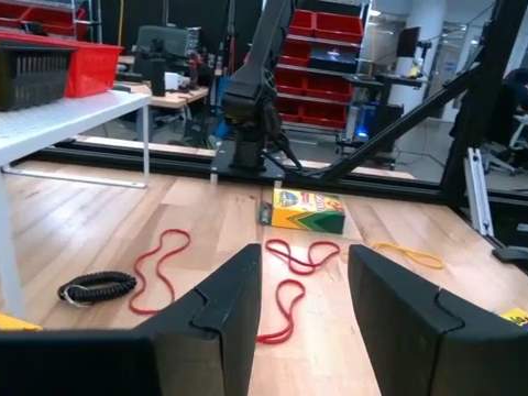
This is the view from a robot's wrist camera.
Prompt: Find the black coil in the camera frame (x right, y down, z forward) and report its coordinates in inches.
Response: [-5.6, 2.9, 12.4]

